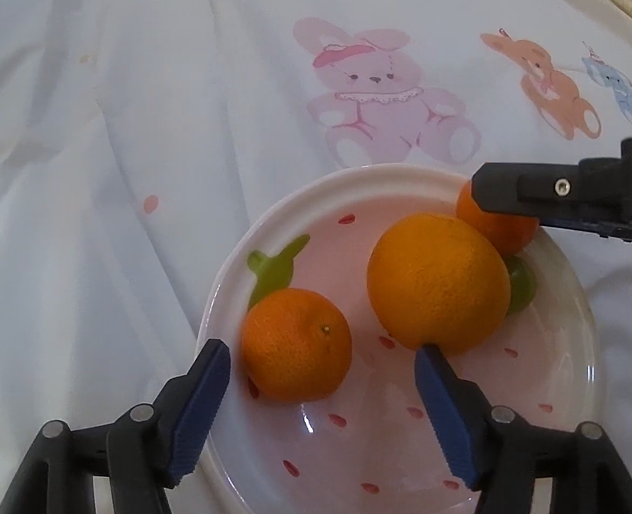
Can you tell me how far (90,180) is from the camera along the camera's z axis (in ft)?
0.51

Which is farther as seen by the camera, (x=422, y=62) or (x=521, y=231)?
(x=422, y=62)

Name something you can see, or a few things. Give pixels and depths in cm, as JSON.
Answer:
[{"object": "white cartoon-animal tablecloth", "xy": [104, 132], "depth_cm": 16.8}, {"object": "pink strawberry-print ceramic plate", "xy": [584, 348], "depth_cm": 12.9}]

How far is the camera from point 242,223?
0.16 m

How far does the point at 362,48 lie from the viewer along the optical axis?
0.22 meters

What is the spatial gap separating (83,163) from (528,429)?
238 millimetres

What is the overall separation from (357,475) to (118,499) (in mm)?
109

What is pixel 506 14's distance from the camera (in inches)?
10.02

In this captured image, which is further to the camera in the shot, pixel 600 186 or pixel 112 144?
pixel 112 144

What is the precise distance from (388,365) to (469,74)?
0.22m

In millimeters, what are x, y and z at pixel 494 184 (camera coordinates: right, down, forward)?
(64, -26, 105)

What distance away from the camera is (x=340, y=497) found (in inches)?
4.52

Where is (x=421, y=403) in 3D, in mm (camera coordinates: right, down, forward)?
(49, 68, 139)

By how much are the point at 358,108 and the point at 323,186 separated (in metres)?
0.08

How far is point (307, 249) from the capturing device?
0.15 meters

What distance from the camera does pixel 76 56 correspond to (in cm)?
19.2

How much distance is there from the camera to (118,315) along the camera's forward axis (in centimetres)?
13.0

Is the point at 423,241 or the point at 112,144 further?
the point at 112,144
